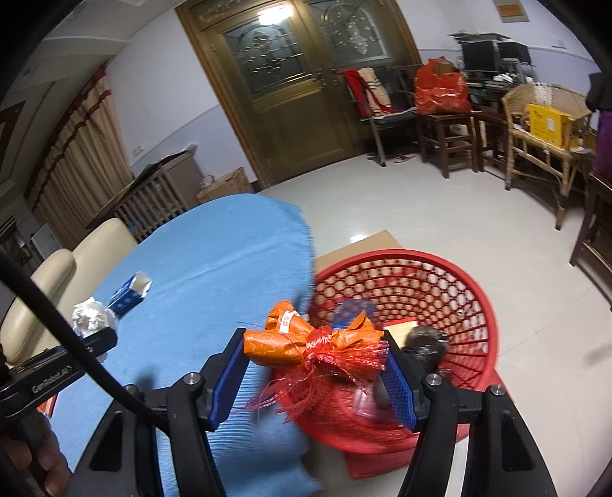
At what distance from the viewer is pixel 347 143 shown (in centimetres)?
233.2

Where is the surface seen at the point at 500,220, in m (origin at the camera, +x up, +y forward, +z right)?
(0.264, 0.960, 1.053)

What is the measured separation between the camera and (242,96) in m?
1.91

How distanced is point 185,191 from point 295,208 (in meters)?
2.01

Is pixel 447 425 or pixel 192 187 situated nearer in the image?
pixel 447 425

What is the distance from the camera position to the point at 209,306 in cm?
26.7

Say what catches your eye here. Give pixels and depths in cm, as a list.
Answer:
- red basket (470,290): 21.5 cm

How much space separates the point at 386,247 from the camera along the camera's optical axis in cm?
48.9

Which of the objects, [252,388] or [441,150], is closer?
[252,388]

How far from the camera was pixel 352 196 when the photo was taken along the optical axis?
5.602 ft

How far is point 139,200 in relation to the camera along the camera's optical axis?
1791 mm

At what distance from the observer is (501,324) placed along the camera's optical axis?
2.048 feet

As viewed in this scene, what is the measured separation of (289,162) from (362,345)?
265.1 cm

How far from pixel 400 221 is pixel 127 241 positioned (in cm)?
146.4

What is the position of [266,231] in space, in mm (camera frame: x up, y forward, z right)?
(58, 357, -67)

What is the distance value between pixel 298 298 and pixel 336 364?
0.15 meters

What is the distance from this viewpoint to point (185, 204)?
1.92 metres

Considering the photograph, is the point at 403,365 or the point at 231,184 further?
the point at 231,184
